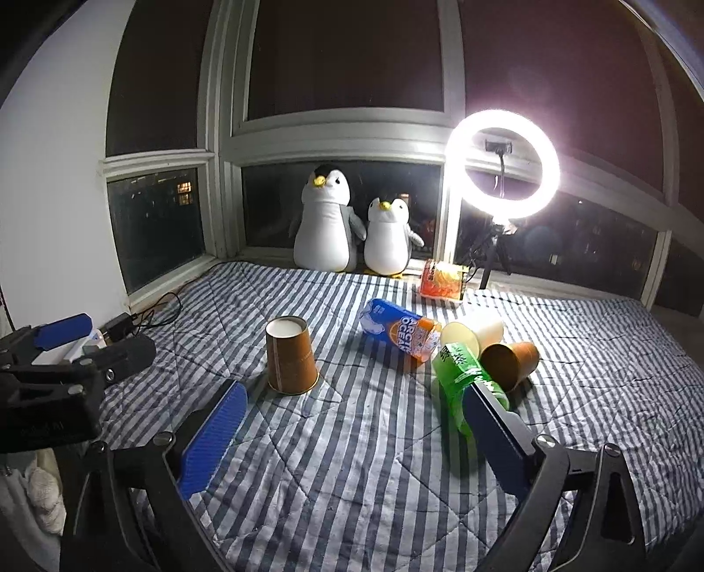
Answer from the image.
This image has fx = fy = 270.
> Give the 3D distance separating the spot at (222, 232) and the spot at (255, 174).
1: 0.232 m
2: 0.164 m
1: 0.232 m
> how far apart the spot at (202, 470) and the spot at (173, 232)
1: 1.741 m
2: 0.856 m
2: 0.856 m
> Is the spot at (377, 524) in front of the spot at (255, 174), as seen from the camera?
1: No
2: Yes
2: Yes
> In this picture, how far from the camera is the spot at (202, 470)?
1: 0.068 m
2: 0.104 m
1: 0.068 m
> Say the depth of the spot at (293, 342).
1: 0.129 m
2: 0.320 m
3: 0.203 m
2: 0.320 m
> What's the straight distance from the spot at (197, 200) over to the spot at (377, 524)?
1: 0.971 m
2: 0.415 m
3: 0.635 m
1: 0.971 m
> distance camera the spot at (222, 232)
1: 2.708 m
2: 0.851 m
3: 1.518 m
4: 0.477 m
2: 0.851 m
